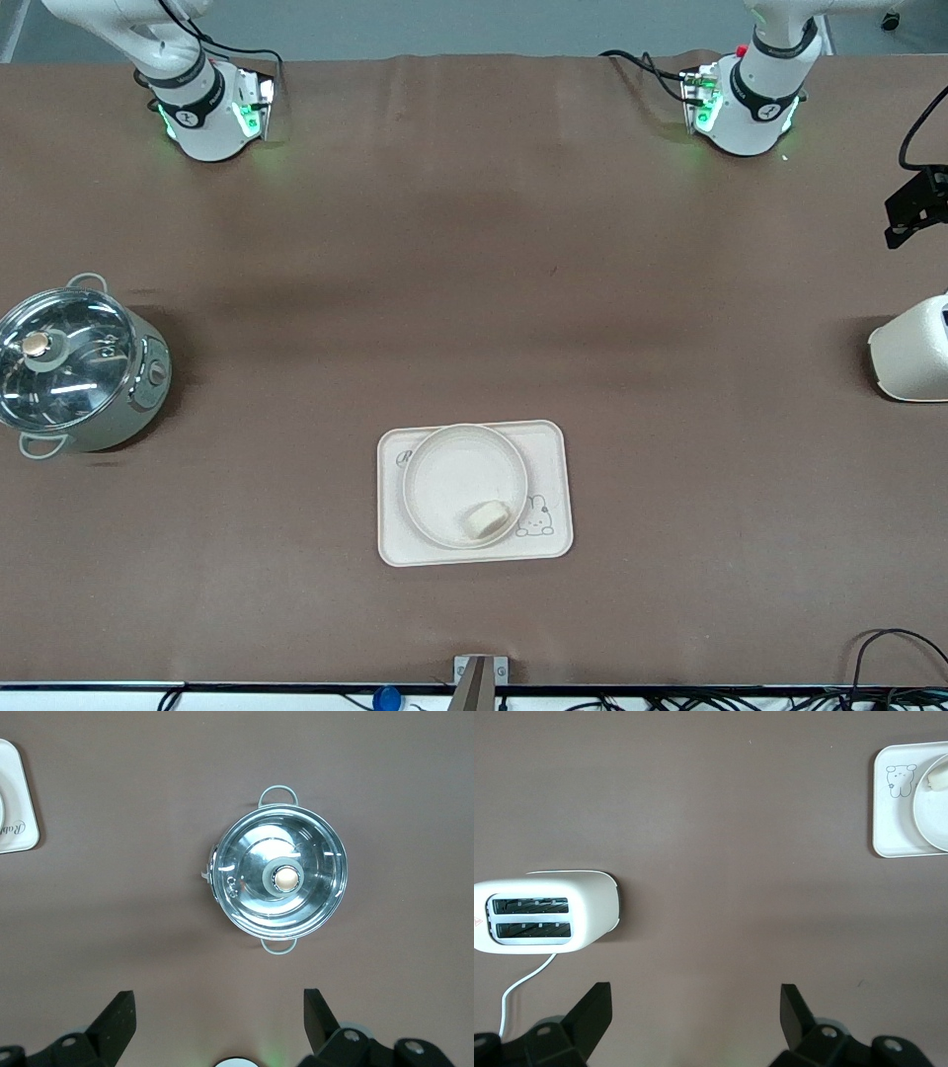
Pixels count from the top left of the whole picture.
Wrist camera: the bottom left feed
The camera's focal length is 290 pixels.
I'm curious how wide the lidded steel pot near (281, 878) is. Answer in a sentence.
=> I'd put it at 24.1 centimetres.
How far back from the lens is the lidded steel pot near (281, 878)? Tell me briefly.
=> Approximately 45.7 centimetres.
